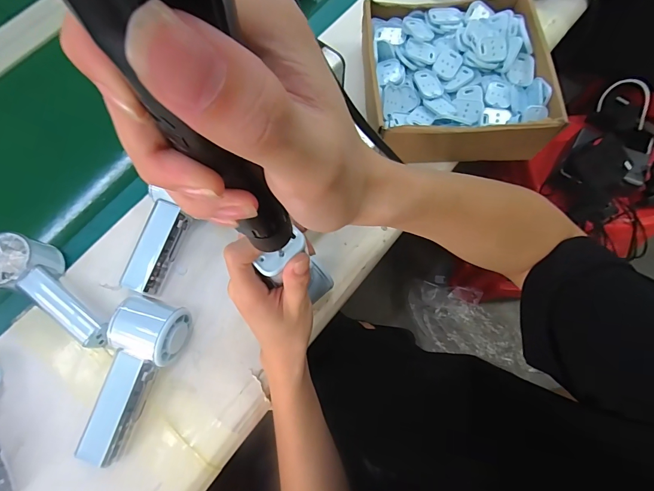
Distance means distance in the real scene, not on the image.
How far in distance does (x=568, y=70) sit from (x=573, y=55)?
0.097 ft

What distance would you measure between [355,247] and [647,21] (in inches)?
30.81

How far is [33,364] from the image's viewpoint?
37.4 cm

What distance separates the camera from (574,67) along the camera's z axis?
84.0cm

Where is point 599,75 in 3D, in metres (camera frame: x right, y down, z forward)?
(0.590, -0.370, 0.803)

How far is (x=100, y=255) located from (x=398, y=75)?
40.9cm

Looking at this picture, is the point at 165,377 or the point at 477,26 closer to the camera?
the point at 165,377

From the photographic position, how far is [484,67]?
0.429 meters

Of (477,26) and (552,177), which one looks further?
(552,177)

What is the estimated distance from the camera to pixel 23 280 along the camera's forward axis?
35.6cm

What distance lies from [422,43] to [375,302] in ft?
2.652

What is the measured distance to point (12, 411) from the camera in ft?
1.171

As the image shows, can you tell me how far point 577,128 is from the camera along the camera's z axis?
28.96 inches

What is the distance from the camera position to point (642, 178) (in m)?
0.690

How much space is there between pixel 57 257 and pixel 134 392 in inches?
7.30

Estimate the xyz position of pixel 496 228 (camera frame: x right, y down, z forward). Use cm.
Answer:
(11.9, -1.2, 26.0)

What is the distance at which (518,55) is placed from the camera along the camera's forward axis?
43.3 centimetres

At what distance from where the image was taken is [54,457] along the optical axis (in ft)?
1.132

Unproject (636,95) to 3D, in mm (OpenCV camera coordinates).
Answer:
(603, -292, 725)

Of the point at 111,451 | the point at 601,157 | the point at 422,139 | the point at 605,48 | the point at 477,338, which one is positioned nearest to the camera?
the point at 111,451

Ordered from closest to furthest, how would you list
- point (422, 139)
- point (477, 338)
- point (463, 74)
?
1. point (422, 139)
2. point (463, 74)
3. point (477, 338)

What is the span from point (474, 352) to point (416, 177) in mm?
1026

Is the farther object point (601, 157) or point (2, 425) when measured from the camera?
point (601, 157)
